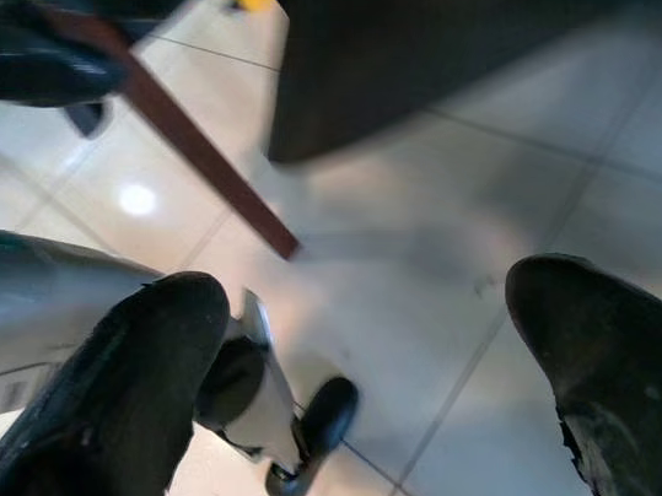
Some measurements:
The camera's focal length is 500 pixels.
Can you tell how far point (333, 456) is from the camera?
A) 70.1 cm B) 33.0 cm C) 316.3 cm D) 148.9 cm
A
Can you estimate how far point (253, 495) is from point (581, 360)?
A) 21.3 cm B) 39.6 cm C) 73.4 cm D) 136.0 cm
C
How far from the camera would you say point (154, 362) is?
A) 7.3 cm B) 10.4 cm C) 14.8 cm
A
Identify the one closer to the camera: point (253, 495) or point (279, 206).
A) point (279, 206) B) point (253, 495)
B
